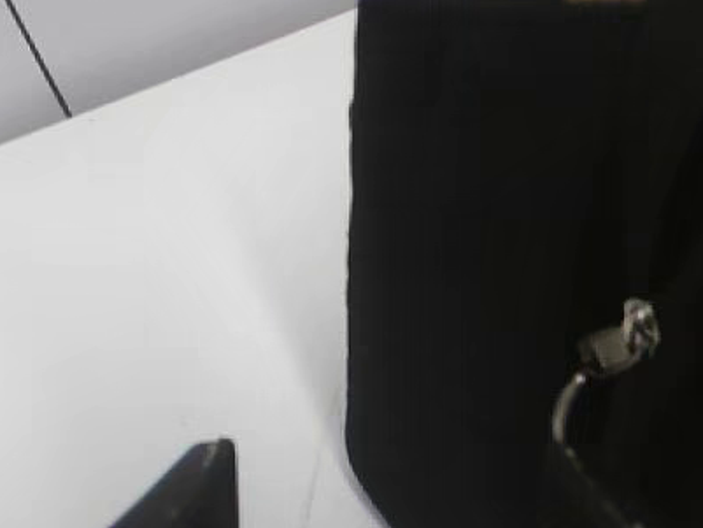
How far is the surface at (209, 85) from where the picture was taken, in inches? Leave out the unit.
16.2
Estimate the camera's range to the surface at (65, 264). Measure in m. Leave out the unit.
0.351
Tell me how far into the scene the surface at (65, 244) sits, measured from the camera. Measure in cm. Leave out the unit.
35.8
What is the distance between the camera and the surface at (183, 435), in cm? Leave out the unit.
29.3
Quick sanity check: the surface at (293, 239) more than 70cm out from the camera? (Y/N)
N
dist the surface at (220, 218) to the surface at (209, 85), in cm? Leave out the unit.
8.8
